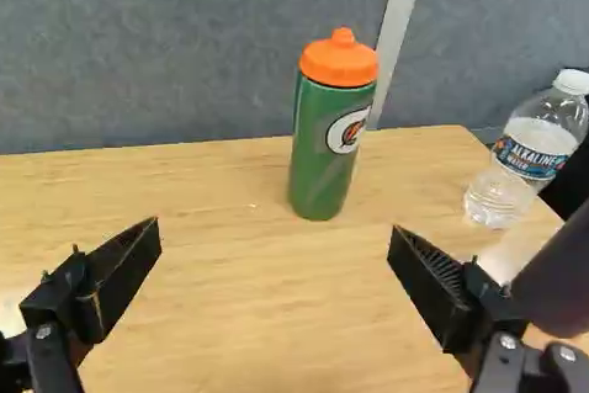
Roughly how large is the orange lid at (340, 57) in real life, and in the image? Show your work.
Physical span ≈ 6.5 cm
Edge pixels: (301, 57), (375, 57)
Apparent span = 375 - 301 = 74 px
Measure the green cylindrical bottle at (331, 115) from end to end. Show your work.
Physical span ≈ 22.0 cm
Edge pixels: (316, 220), (344, 27)
Apparent span = √((344 - 316)² + (220 - 27)²) = 195 px
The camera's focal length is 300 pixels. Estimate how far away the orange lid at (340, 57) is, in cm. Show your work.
Depth = focal length × physical span / apparent span = 300 × 6.5 / 74 = 26.4 cm
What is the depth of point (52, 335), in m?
0.100
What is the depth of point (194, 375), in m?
0.252
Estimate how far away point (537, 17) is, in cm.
46.3
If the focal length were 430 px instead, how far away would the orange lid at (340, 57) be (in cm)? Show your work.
Depth = focal length × physical span / apparent span = 430 × 6.5 / 74 = 37.8 cm
